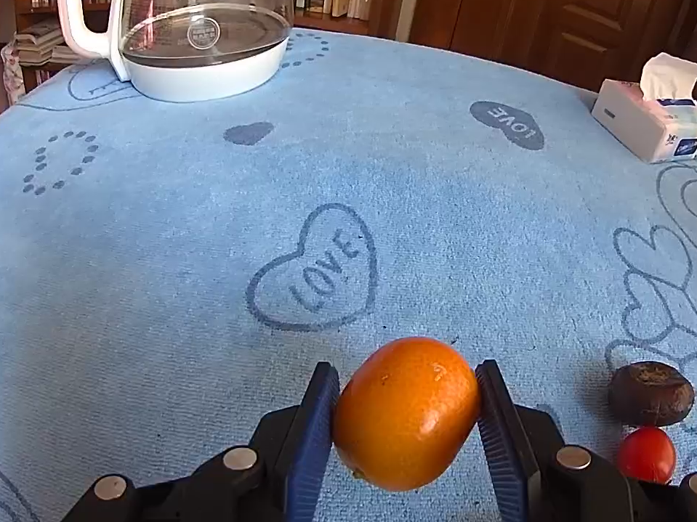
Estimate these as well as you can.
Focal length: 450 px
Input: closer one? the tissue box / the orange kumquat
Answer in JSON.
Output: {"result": "orange kumquat"}
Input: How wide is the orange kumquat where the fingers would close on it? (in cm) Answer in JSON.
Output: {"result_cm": 3.2}
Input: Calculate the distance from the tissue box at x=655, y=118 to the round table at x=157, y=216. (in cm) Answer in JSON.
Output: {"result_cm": 41.0}
